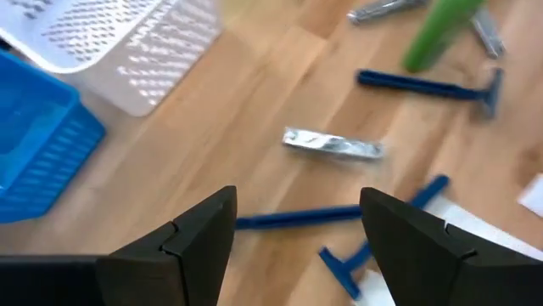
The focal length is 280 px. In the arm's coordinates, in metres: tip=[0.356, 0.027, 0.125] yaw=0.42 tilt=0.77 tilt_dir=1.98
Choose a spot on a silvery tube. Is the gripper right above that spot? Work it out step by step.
Silvery tube: at (333, 145)
Going straight down, the gripper lands at: (285, 239)
Gap right in the image ≈ 0.037 m
Gap up in the image ≈ 0.069 m
Image right, in the arm's axes = (cos(yaw), sin(yaw)) = (cos(0.42), sin(0.42)) = (0.913, 0.408)
Image up, in the arm's axes = (-sin(yaw), cos(yaw)) = (-0.408, 0.913)
Move = gap right * image right + gap up * image up = 0.037 * (0.913, 0.408) + 0.069 * (-0.408, 0.913) = (0.006, 0.078) m
New position = tip + move = (0.356, 0.027) + (0.006, 0.078) = (0.362, 0.105) m
Distance to move = sqrt(0.006^2 + 0.078^2) = 0.078 m
Lined up (within 0.02 m)? 0.078 >= 0.02, so no
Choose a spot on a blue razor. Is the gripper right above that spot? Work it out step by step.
Blue razor: at (297, 218)
Going straight down, the gripper lands at: (285, 239)
Gap right in the image ≈ 0.008 m
Gap up in the image ≈ 0.014 m
Image right, in the arm's axes = (cos(yaw), sin(yaw)) = (cos(0.42), sin(0.42)) = (0.913, 0.408)
Image up, in the arm's axes = (-sin(yaw), cos(yaw)) = (-0.408, 0.913)
Move = gap right * image right + gap up * image up = 0.008 * (0.913, 0.408) + 0.014 * (-0.408, 0.913) = (0.002, 0.016) m
New position = tip + move = (0.356, 0.027) + (0.002, 0.016) = (0.358, 0.043) m
Distance to move = sqrt(0.002^2 + 0.016^2) = 0.016 m
Lined up (within 0.02 m)? 0.016 < 0.02, so yes
